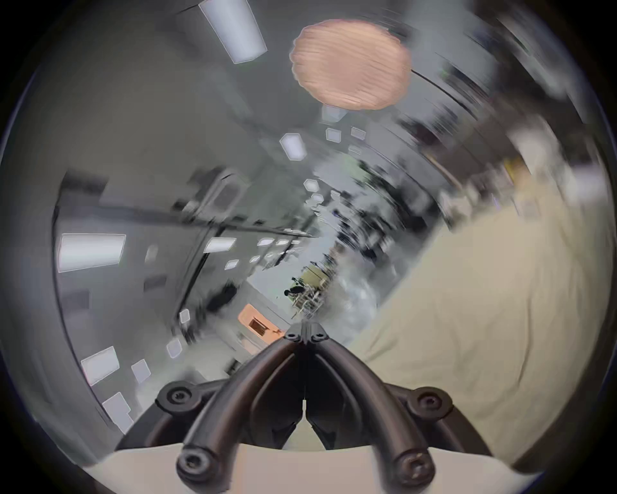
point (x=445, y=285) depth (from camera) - 68.4 centimetres
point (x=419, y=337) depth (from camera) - 61.1 centimetres
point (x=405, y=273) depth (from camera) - 244.6 centimetres
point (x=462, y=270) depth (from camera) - 61.2 centimetres
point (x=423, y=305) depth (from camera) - 74.4 centimetres
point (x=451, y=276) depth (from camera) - 67.4 centimetres
